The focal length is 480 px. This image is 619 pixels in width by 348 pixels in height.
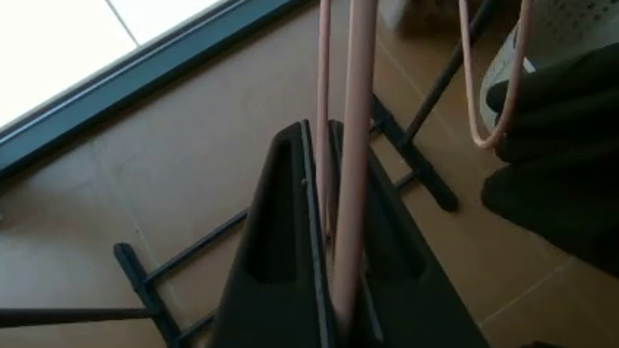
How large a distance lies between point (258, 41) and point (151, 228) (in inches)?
24.20

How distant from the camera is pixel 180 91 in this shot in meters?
1.343

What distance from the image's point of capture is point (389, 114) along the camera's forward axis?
4.221ft

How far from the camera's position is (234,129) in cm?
130.4

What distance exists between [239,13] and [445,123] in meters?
0.660

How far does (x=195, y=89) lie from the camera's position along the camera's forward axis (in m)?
1.342

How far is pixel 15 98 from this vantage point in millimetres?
1266

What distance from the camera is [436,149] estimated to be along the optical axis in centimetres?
127.4

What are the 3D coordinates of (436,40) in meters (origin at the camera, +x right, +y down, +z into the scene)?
(0.359, -0.382, 1.369)

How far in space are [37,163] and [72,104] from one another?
19.1cm

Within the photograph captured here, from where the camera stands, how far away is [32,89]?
4.213 feet

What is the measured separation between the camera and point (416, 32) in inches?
54.18

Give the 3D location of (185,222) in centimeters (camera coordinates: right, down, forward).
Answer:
(-32.7, 12.8, 122.9)

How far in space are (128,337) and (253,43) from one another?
0.870 m

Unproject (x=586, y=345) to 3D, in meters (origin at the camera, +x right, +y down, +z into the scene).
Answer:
(0.634, 0.396, 1.136)

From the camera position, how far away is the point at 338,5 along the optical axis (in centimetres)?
138.7

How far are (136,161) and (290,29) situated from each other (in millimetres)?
583

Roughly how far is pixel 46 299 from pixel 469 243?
1.072m
